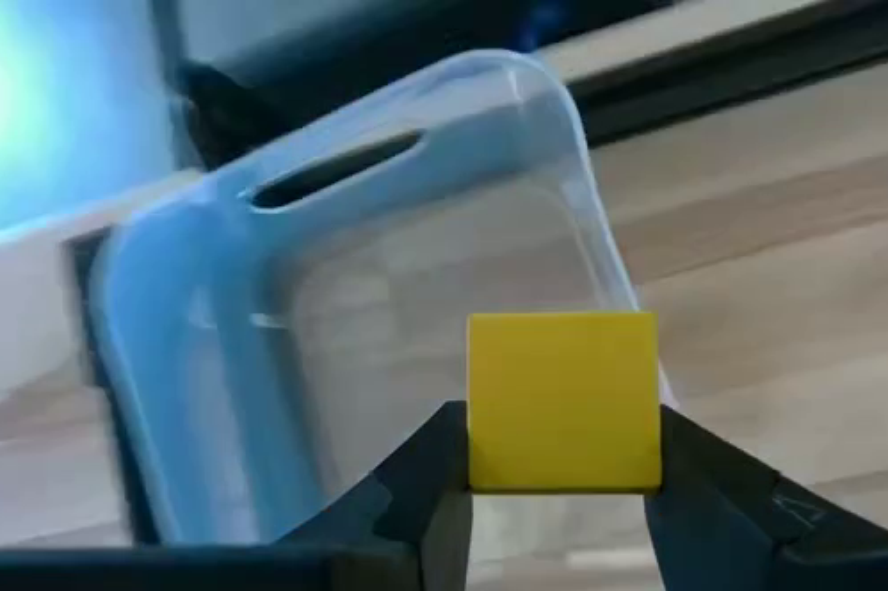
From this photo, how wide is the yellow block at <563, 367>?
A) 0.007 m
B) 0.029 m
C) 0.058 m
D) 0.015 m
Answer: B
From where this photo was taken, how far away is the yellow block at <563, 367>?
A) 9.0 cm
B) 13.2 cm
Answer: A
